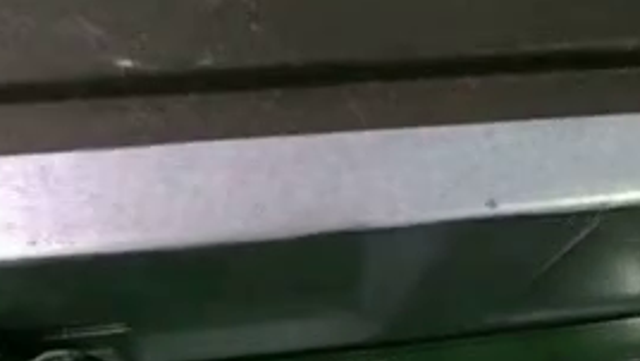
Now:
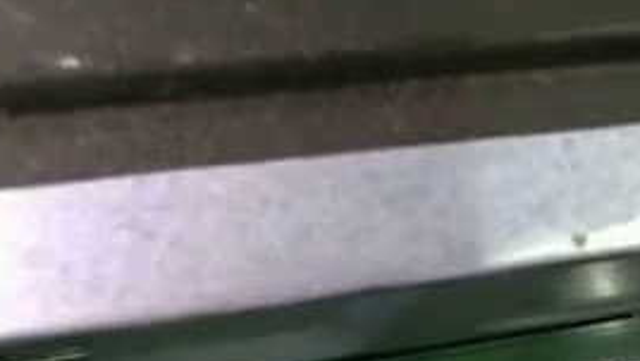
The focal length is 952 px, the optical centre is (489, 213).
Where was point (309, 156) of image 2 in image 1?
[294, 135]
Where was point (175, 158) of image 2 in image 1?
[197, 133]
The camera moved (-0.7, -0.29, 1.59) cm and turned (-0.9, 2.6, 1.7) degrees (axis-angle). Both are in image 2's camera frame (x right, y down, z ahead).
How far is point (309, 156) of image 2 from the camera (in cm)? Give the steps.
Match in image 1: (294, 135)
Lens distortion: small
With the camera's turn undone = (294, 135) rotated by (0.9, -2.6, -1.7) degrees = (246, 126)
Disparity in x = 246 - 309 = -63 px
Pixels from centre = 246 - 489 = -243 px
Depth = (focal length × move right - pixels from centre × move ahead) / disparity = (952 × (-0.7) - (-243) × 1.59) / (-63) = (-666.4 - (-386.37)) / (-63) = -280.03 / (-63) = 4.4 cm
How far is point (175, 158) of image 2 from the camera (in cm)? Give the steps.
Match in image 1: (197, 133)
Lens distortion: small
With the camera's turn undone = (197, 133) rotated by (0.9, -2.6, -1.7) degrees = (146, 126)
Disparity in y = 126 - 158 = -32 px
Pixels from centre = 126 - 213 = -87 px
Depth = (focal length × move down - pixels from centre × move ahead) / disparity = (952 × (-0.29) - (-87) × 1.59) / (-32) = (-276.08 - (-138.33)) / (-32) = -137.75 / (-32) = 4.3 cm
